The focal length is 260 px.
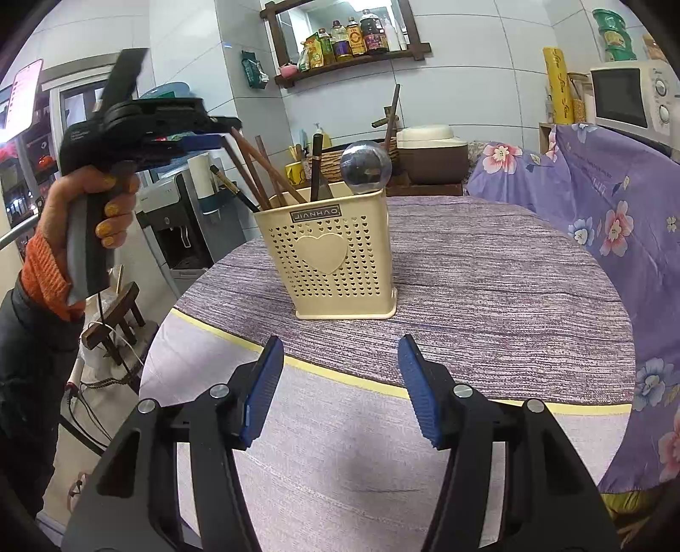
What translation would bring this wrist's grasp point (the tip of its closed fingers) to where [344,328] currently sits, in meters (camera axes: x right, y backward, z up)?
(0.003, -0.185, -0.029)

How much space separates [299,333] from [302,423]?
128 mm

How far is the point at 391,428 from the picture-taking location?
0.630 ft

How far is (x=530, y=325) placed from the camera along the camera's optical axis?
23.6cm

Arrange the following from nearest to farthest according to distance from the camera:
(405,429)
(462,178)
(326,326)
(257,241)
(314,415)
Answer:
(405,429)
(314,415)
(326,326)
(257,241)
(462,178)

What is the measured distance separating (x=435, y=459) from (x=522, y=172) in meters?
0.801

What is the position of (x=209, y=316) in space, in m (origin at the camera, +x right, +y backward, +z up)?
(-0.221, -0.396, -0.072)

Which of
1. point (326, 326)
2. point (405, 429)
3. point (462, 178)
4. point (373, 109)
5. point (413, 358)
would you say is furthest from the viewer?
point (373, 109)

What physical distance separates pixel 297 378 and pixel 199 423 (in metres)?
0.213

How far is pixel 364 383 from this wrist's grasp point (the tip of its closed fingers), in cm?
13.3

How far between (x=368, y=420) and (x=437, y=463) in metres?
0.075

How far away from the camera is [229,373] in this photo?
282 mm

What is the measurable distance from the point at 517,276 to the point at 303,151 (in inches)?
47.17

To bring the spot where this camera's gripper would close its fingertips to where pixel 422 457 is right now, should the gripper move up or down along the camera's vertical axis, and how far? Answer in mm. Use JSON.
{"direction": "down", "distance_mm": 108}

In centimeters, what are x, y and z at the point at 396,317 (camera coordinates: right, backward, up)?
(6.8, -31.1, -5.3)

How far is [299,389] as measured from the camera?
0.817ft

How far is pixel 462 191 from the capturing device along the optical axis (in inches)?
29.22

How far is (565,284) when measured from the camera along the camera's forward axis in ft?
0.859

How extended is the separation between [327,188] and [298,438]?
255mm

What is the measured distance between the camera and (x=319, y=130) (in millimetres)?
1164

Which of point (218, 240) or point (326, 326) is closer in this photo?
point (326, 326)

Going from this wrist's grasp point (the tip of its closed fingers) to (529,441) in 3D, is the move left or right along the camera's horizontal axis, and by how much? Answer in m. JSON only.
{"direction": "right", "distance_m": 0.052}

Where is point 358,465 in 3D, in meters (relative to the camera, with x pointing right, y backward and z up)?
(0.014, -0.169, -0.154)

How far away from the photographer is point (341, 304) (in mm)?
319

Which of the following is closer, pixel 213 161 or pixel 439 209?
pixel 439 209

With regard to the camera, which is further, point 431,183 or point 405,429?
point 431,183

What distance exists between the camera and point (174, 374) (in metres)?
0.292
